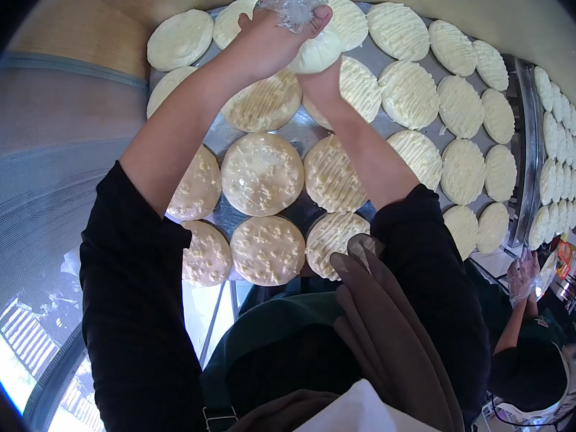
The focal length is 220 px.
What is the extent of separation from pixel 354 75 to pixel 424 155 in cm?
20.8

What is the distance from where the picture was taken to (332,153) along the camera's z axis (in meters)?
0.38

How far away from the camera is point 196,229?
397 mm

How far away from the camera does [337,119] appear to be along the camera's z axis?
0.27m

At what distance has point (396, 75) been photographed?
0.33m

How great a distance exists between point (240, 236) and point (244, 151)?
157mm

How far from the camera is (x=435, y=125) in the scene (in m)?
0.37

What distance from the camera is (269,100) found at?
0.34m

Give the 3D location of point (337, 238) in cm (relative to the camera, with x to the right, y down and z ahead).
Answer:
(9.5, 4.4, 41.7)

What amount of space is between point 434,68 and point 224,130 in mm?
468

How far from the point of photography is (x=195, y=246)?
40.7 cm

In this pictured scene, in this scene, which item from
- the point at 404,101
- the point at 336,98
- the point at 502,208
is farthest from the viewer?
the point at 502,208

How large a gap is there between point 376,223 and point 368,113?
206 millimetres

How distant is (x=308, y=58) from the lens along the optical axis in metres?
0.18

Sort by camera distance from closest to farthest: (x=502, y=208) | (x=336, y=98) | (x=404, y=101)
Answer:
(x=336, y=98) → (x=404, y=101) → (x=502, y=208)

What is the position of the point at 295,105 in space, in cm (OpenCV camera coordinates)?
(1.1, -19.4, 35.2)

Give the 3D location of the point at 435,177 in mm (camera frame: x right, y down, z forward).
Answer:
(305, -82, 379)

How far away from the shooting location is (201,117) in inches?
5.90

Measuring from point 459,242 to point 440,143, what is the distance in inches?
9.40

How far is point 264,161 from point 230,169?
61 millimetres

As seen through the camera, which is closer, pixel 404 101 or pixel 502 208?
pixel 404 101

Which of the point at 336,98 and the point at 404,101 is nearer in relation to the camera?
the point at 336,98
